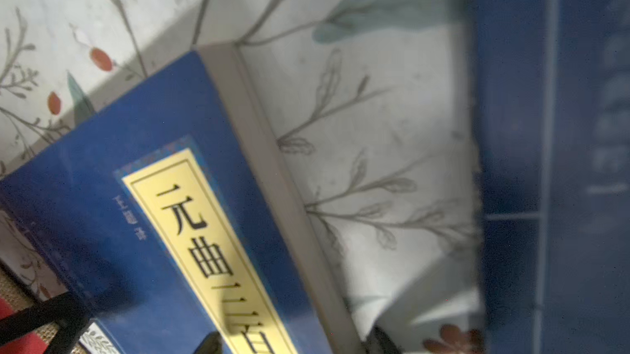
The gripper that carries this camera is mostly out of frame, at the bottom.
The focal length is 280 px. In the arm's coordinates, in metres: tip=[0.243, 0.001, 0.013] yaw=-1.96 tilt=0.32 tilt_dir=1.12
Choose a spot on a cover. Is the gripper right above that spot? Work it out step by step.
Cover: at (128, 226)
Spot straight below the gripper: (301, 349)
Error right in the image ≈ -0.055 m
Error up in the image ≈ 0.038 m
Image right, in the arm's axes = (cos(yaw), sin(yaw)) = (cos(-1.96), sin(-1.96)) = (-0.379, -0.925)
Image up, in the arm's axes = (-sin(yaw), cos(yaw)) = (0.925, -0.379)
Move = error right × image right + error up × image up = -0.055 × (-0.379, -0.925) + 0.038 × (0.925, -0.379) = (0.056, 0.036) m
New position = tip + move = (0.243, 0.001) + (0.056, 0.036) = (0.299, 0.037) m
Distance to move = √(0.056² + 0.036²) = 0.067 m
Lined up (within 0.02 m)? 0.067 ≥ 0.02, so no
